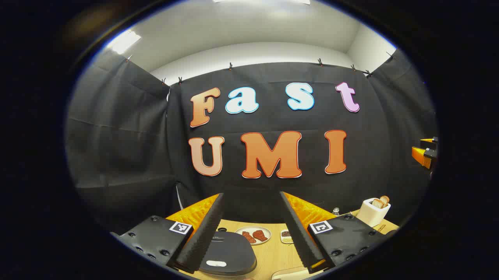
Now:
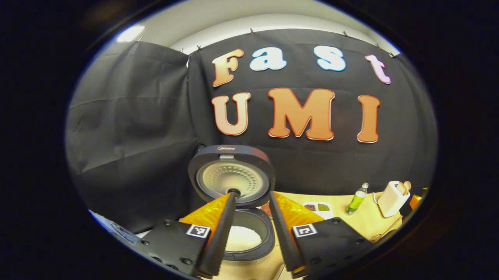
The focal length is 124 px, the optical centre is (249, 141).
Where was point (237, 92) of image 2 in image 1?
[212, 135]
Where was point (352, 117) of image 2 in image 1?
[319, 153]
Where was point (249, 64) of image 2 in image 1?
[224, 106]
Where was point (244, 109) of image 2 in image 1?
[219, 152]
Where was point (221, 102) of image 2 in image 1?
[197, 144]
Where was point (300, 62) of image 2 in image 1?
[271, 103]
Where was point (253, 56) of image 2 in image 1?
[229, 97]
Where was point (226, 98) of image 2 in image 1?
[202, 140]
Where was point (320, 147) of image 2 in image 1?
[290, 183]
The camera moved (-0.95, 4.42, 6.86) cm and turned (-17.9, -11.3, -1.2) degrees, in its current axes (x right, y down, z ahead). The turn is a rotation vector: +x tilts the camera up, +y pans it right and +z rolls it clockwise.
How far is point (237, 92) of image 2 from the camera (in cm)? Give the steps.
In image 1: (212, 135)
Lens distortion: too large to triangulate
Depth by eye ~ 73.9 cm
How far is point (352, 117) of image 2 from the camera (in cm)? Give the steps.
In image 1: (319, 153)
Lens distortion: too large to triangulate
Depth by eye ~ 47.3 cm
